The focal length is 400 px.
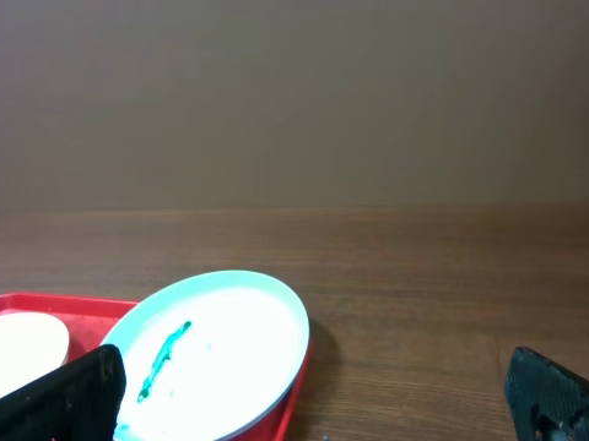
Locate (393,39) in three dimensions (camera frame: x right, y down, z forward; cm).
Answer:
(13.0, -23.8, 51.4)

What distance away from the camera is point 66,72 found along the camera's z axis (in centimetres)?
63.6

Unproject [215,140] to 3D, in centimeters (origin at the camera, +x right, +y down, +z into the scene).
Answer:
(-12.4, -12.6, 63.3)

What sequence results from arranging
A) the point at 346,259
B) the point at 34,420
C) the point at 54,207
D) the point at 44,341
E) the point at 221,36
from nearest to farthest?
the point at 34,420 < the point at 44,341 < the point at 346,259 < the point at 221,36 < the point at 54,207

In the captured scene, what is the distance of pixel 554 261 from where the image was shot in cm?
43.5

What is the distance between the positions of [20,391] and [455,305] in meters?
0.384

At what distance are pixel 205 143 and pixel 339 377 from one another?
0.440m

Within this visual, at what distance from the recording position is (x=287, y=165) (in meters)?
0.625

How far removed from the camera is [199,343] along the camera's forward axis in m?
0.365

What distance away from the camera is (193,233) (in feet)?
2.002

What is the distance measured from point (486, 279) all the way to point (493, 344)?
103 millimetres

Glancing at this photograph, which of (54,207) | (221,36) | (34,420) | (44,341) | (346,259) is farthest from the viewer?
(54,207)

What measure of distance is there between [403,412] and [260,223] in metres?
0.377

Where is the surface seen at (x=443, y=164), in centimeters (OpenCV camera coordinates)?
(21.8, -8.2, 57.1)

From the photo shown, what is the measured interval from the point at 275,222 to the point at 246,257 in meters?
0.105

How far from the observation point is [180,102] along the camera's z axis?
0.617m

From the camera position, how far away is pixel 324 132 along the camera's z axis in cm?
58.9

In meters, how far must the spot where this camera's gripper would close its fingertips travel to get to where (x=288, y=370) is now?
0.236

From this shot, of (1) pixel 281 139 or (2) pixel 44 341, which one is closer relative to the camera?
(2) pixel 44 341

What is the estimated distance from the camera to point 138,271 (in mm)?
529

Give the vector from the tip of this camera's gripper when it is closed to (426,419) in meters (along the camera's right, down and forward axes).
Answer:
(0.090, 0.109, 0.187)

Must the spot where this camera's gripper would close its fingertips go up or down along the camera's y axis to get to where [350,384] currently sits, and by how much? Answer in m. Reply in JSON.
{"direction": "down", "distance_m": 0.098}

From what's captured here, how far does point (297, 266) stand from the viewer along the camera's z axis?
1.612 feet

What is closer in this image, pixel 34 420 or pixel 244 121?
pixel 34 420

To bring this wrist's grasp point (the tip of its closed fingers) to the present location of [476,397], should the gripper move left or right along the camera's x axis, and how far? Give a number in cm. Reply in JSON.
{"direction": "right", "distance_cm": 13.2}

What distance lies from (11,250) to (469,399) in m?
0.666

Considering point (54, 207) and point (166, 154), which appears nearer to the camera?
point (166, 154)
